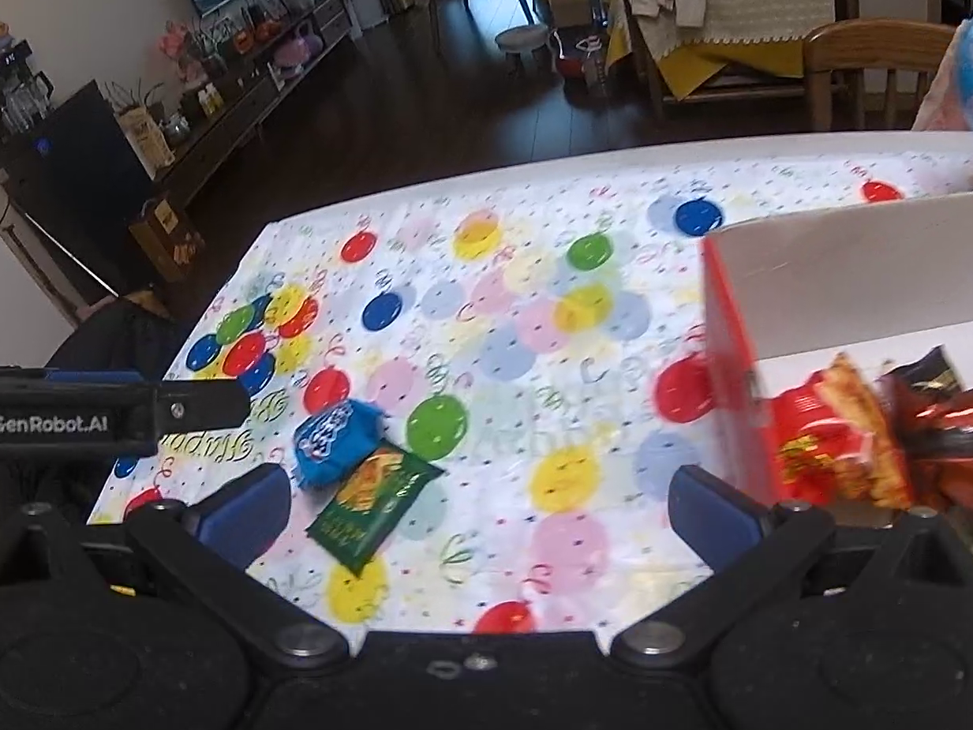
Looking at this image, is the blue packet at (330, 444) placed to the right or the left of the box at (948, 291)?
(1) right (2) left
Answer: (2)
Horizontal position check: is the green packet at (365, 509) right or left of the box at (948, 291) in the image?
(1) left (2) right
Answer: (1)
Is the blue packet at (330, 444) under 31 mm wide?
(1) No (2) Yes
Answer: (1)
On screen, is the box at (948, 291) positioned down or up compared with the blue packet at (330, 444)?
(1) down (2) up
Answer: (2)
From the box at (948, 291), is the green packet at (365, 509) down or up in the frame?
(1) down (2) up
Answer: (1)
